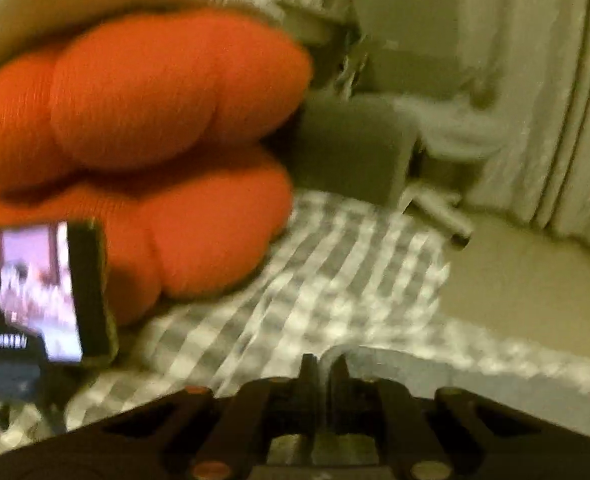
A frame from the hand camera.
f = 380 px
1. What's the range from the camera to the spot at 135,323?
The depth is 0.276 m.
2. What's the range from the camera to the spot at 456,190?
The depth is 1.613 m.
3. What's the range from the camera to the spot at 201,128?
The depth is 0.275 m.
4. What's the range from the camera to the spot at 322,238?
The depth is 0.437 m.
